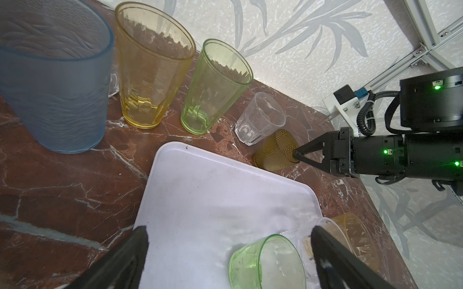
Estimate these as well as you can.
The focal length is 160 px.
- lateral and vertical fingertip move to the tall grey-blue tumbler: 168 mm to the left / 102 mm up
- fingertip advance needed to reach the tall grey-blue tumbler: 121 mm
